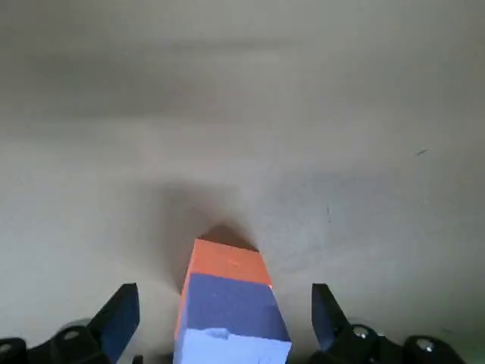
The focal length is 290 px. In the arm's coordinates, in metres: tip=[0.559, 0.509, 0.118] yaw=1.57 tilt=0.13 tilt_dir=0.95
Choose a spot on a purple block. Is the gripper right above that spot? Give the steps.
Purple block: at (231, 318)
Where the gripper would land: (220, 220)
Offset right in the picture: about 0.002 m
Offset up in the picture: about -0.020 m
Picture right, in the arm's axes = (cos(yaw), sin(yaw)) = (cos(1.57), sin(1.57)) = (0.001, 1.000)
Picture up, in the arm's axes = (-sin(yaw), cos(yaw)) = (-1.000, 0.001)
Move = offset right * picture right + offset up * picture up = 0.002 * (0.001, 1.000) + (-0.020) * (-1.000, 0.001) = (0.020, 0.002) m
New position = tip + move = (0.559, 0.509) + (0.020, 0.002) = (0.579, 0.511) m
Length of the move = sqrt(0.020^2 + 0.002^2) = 0.02010 m
Lined up (within 0.02 m)? 0.02010 >= 0.02, so no
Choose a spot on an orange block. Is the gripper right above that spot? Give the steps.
Orange block: at (227, 262)
Where the gripper would land: (220, 220)
Offset right in the picture: about 0.003 m
Offset up in the picture: about -0.021 m
Picture right, in the arm's axes = (cos(yaw), sin(yaw)) = (cos(1.57), sin(1.57)) = (0.001, 1.000)
Picture up, in the arm's axes = (-sin(yaw), cos(yaw)) = (-1.000, 0.001)
Move = offset right * picture right + offset up * picture up = 0.003 * (0.001, 1.000) + (-0.021) * (-1.000, 0.001) = (0.021, 0.003) m
New position = tip + move = (0.559, 0.509) + (0.021, 0.003) = (0.580, 0.512) m
Length of the move = sqrt(0.021^2 + 0.003^2) = 0.021 m
Lined up (within 0.02 m)? 0.021 >= 0.02, so no
